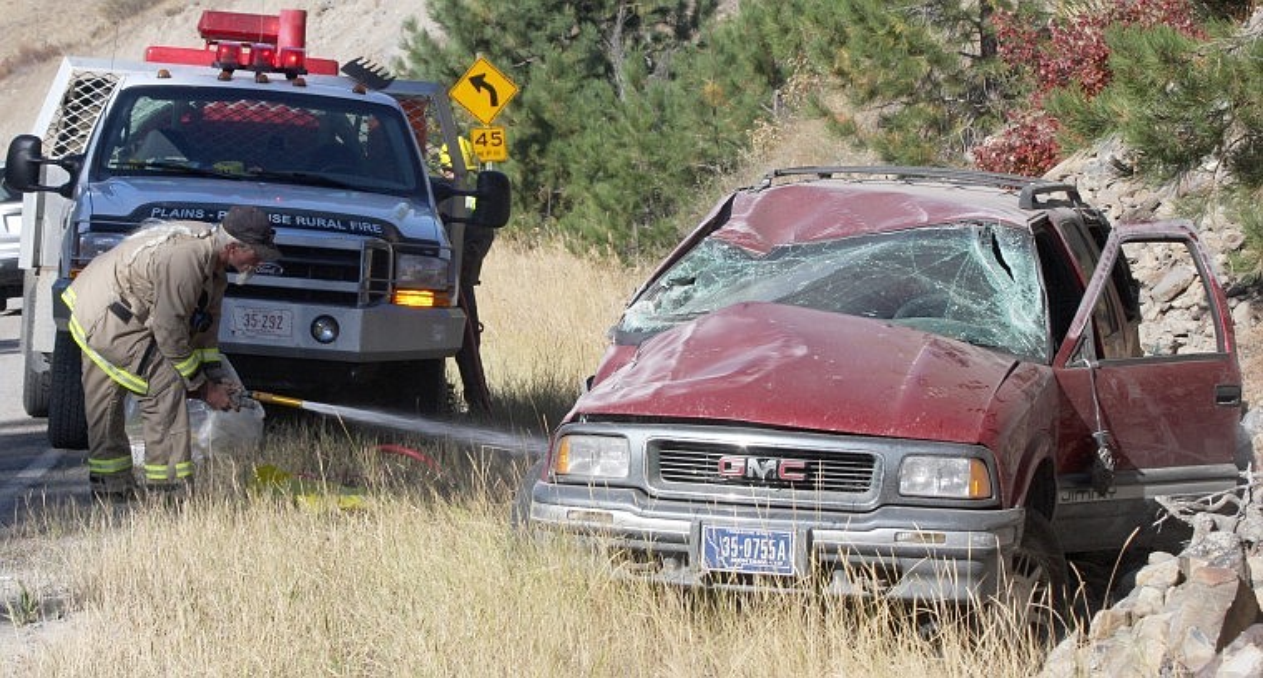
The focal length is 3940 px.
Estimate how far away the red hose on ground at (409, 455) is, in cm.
1973.4
